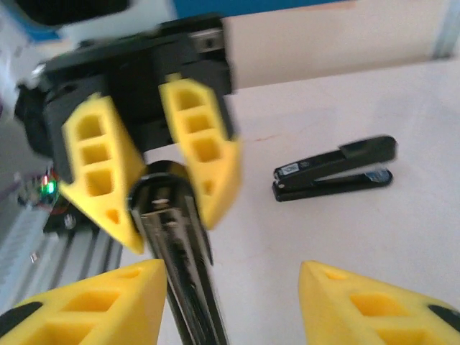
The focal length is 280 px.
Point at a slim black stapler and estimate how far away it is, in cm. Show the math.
Pixel: (326, 174)
Endpoints: (274, 177), (392, 159)
Span in the image = √((392 - 274)² + (177 - 159)²) = 119 px
Actual span ≈ 14.0 cm
Distance from the camera = focal length · actual span / span in the image = 280 · 14.0 / 119 = 32.9 cm
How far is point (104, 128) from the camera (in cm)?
11.7
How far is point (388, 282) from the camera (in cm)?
26.2
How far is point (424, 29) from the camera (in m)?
0.658
